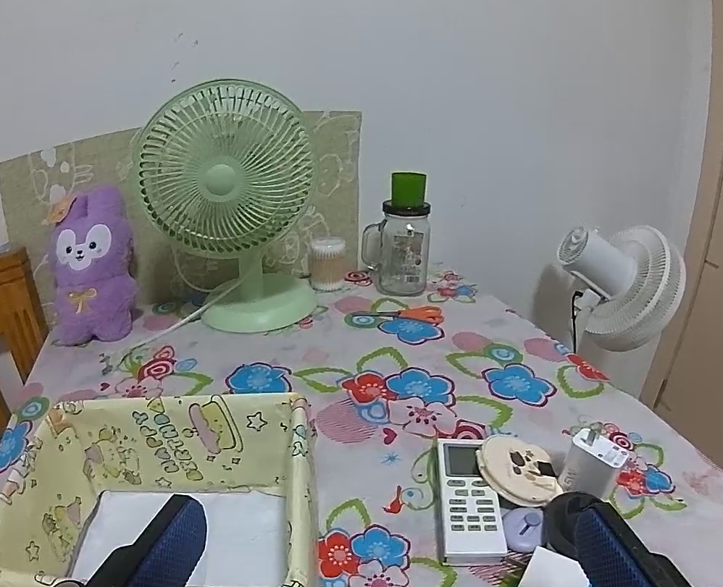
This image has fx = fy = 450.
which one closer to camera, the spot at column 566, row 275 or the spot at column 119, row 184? The spot at column 119, row 184.
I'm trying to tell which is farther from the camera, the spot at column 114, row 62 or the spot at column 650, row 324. The spot at column 650, row 324.
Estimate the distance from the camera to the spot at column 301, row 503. 20.2 cm.
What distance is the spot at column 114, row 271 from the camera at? 55.6 cm.
